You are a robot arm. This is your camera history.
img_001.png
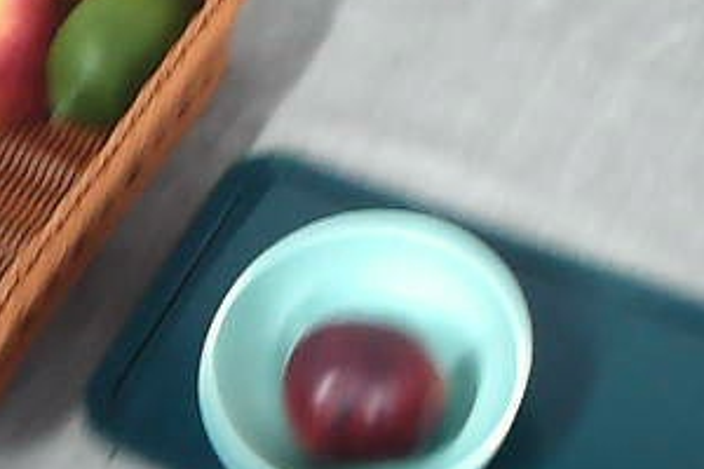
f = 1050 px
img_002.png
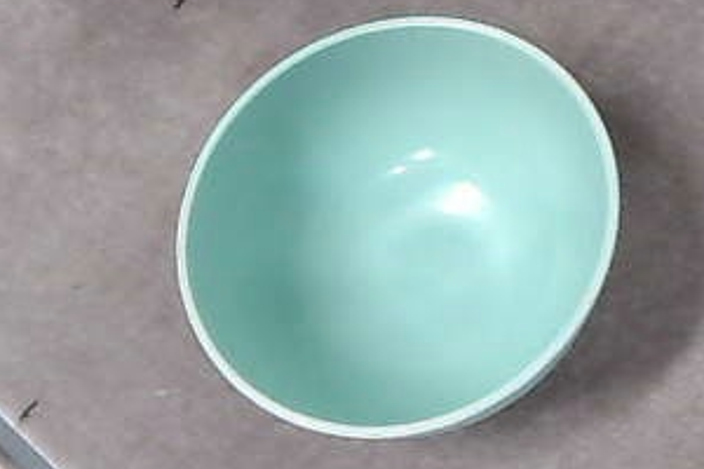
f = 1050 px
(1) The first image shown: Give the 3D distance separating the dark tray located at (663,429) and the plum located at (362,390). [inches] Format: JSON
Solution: {"estimate_in": 5}
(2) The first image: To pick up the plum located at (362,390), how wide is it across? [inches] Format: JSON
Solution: {"estimate_in": 2}
